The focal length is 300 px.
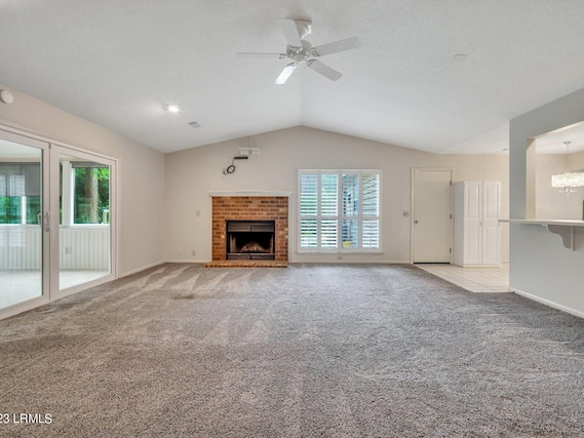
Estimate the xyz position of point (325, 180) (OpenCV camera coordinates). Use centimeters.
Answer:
(73, -83, 634)

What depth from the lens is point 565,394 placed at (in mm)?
1676

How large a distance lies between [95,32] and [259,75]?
173 cm

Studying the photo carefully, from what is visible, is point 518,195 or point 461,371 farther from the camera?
point 518,195

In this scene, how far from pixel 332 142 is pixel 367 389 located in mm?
5336

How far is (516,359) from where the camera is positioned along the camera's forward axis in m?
2.10

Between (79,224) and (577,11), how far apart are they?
19.6 feet

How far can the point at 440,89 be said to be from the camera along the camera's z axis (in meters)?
3.56

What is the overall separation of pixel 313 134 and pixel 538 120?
12.7ft

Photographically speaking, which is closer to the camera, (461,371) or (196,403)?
(196,403)

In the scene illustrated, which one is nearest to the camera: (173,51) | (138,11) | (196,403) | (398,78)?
(196,403)

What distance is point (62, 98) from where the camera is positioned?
3.52 m

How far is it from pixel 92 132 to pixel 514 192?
19.4 ft

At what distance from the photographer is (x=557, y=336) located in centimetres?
250

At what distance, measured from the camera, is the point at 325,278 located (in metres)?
4.83

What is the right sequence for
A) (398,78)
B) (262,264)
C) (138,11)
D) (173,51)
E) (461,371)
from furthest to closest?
(262,264), (398,78), (173,51), (138,11), (461,371)

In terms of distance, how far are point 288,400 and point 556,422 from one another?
135 cm

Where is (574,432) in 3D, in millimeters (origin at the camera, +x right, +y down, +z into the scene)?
(1339, 1011, 1373)

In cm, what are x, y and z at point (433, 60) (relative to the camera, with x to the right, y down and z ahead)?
(143, -160, 295)

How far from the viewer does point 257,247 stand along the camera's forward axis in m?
6.53

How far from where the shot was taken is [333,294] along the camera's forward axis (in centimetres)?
386

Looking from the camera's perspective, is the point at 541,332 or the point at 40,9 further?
the point at 541,332

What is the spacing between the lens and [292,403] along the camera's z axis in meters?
1.62
